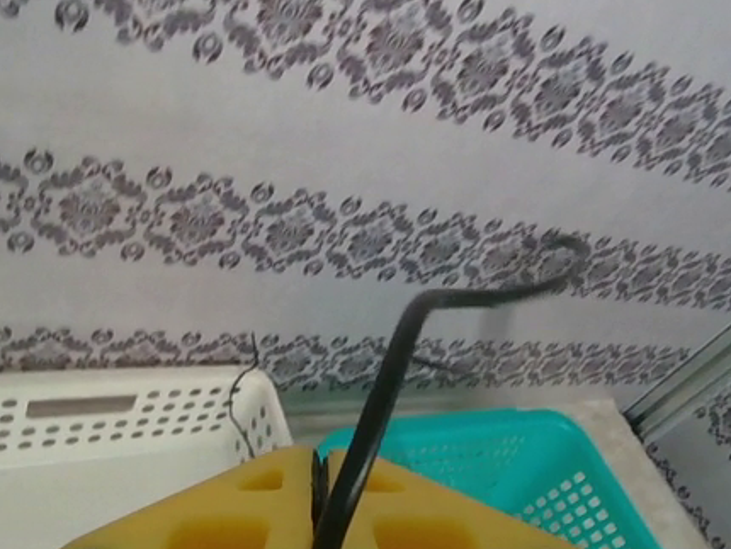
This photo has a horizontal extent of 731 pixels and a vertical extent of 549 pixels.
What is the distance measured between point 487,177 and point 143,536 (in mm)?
388

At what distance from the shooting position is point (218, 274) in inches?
16.19

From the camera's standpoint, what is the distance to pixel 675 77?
423mm

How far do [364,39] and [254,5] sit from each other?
2.36 inches

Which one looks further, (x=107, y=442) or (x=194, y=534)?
(x=107, y=442)

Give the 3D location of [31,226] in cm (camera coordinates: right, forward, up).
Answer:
(-17.3, 33.2, 2.4)

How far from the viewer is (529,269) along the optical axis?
1.751 feet

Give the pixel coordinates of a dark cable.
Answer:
(378, 405)

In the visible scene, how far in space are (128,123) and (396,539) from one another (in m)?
0.280

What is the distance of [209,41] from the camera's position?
11.50 inches

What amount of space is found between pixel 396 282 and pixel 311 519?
412 mm

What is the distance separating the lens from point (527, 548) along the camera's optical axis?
69 mm

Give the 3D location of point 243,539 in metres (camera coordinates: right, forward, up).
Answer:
(-0.013, 0.073, -0.029)

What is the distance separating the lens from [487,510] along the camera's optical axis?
0.077m

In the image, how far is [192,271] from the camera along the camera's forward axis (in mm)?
401

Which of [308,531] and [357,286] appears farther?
[357,286]

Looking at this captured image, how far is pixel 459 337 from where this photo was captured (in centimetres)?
57.7

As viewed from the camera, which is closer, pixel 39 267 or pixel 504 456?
pixel 39 267
